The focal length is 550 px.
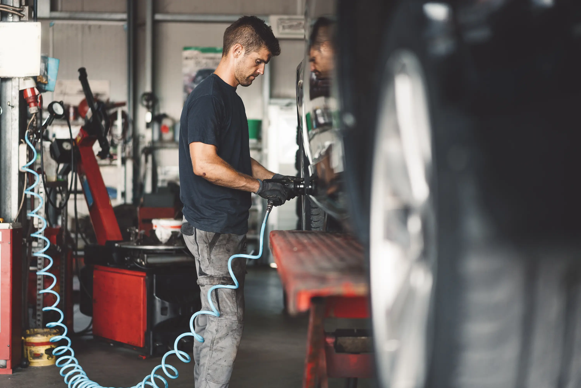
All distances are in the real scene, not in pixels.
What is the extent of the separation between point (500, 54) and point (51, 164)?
26.6ft

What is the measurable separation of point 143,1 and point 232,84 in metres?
6.58

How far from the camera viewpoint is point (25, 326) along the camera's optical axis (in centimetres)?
332

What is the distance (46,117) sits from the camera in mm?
8148

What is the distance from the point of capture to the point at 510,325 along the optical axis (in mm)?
700

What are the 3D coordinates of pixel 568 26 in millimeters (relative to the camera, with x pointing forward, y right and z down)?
(682, 344, -207)

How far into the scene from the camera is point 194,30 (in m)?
8.16

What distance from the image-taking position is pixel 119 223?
7039 millimetres

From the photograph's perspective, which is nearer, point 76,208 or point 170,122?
point 76,208

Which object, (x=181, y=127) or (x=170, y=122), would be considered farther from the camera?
(x=170, y=122)

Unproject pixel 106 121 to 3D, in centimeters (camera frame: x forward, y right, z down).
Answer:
(427, -143, -56)

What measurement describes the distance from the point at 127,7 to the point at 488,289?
8283 millimetres

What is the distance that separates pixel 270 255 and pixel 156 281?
4347 mm

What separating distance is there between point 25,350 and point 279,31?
5.97 metres

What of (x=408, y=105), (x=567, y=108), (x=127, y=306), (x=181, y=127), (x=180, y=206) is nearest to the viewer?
(x=567, y=108)

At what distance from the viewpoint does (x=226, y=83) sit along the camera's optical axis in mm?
2328

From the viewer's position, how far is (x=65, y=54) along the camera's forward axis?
8.09m

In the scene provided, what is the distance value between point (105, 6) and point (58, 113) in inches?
201

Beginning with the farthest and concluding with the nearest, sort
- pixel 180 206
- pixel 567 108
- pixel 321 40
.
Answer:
pixel 180 206, pixel 321 40, pixel 567 108

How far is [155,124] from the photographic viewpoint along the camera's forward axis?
8.06 meters

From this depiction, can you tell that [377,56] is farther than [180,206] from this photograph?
No

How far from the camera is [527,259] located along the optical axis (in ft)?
2.29

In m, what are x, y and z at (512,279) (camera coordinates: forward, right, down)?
(0.70, 0.28, 0.11)
